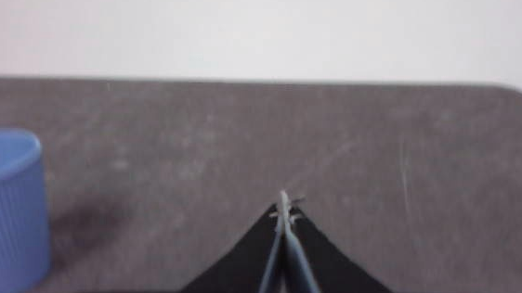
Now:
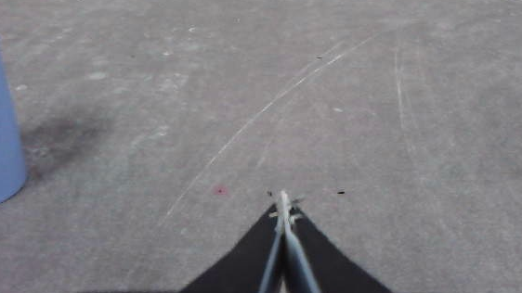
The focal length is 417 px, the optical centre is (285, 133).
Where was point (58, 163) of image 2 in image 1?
[81, 252]
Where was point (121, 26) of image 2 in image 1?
[144, 115]
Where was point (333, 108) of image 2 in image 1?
[341, 199]
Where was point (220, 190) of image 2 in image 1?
hidden
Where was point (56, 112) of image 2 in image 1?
[81, 200]
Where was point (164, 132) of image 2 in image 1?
[181, 221]
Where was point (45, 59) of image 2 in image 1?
[74, 148]
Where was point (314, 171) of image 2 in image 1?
hidden
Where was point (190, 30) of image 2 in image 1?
[208, 119]
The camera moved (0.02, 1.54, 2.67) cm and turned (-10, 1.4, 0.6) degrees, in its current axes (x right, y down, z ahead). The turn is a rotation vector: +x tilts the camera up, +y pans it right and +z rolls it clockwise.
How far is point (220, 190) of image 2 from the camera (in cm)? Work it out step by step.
In image 1: hidden, so can't triangulate
Depth by eye ≈ 30.6 cm
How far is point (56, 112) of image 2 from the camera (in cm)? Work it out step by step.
In image 1: (81, 200)
Lens distortion: small
Without the rotation = (81, 200) rotated by (10, -1.4, -0.6) degrees = (71, 129)
Disparity in y = 129 - 112 = 17 px
Pixels from centre = 129 - 133 = -4 px
Depth = (focal length × move down - pixels from centre × move ahead) / disparity = (417 × 1.54 - (-4) × 2.67) / 17 = (642.18 - (-10.68)) / 17 = 652.86 / 17 = 38.4 cm
